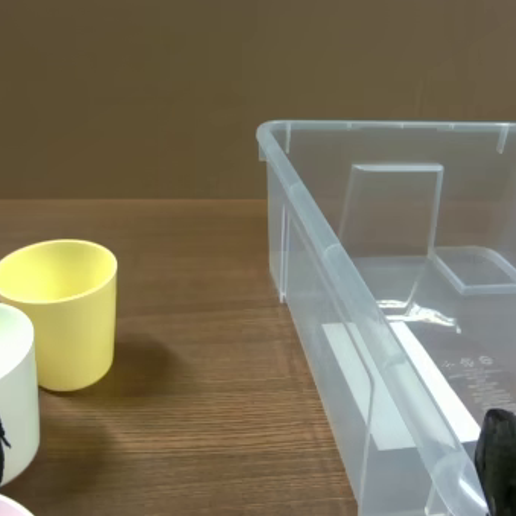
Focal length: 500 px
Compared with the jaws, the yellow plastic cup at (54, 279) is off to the left.
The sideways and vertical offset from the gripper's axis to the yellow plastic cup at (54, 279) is 5.3 inches to the left and 3.7 inches down.
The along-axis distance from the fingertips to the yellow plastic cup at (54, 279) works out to 9.3 inches.
